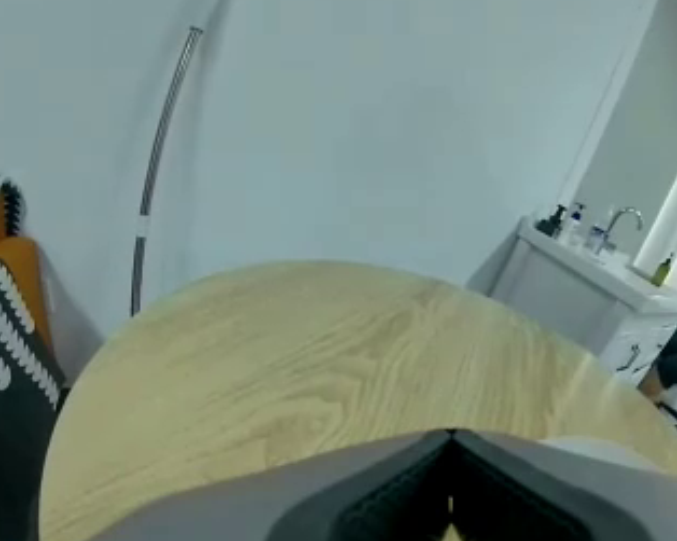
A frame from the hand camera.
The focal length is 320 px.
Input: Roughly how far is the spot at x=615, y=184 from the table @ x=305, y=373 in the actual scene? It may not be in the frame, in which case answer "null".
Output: about 1799 mm
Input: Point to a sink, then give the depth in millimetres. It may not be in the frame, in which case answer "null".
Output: x=593, y=274, 710 mm
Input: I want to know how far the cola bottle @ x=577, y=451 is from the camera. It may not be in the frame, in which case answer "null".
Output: null
